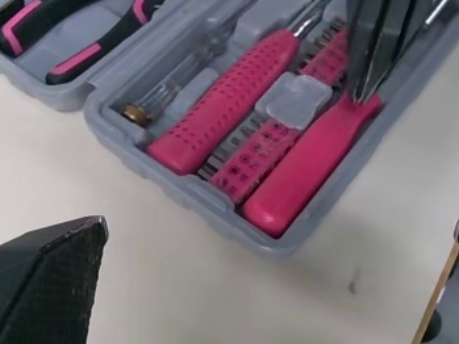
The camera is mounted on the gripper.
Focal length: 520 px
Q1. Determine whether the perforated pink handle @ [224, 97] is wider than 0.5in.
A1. yes

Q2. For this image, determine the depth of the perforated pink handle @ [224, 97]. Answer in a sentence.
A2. Seen from the camera, the perforated pink handle @ [224, 97] lies at a depth of 25.1cm.

